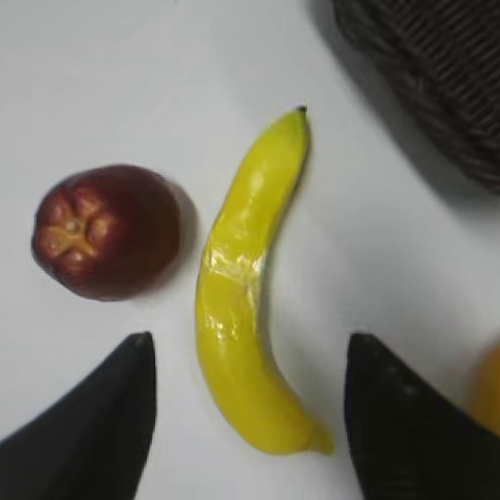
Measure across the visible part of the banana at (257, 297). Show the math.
Real span ≈ 14.6 cm
Edges: (246, 157), (270, 454)
Span in the image = √((270 − 246)² + (454 − 157)²) = 298 px
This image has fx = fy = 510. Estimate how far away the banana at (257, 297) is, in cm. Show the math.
Depth = focal length × real span ÷ span in the image = 510 × 14.6 ÷ 298 = 25.0 cm
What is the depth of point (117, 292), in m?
0.230
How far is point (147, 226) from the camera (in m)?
0.226
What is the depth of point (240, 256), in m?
0.252
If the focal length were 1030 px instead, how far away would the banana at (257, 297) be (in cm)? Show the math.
Depth = focal length × real span ÷ span in the image = 1030 × 14.6 ÷ 298 = 50.5 cm
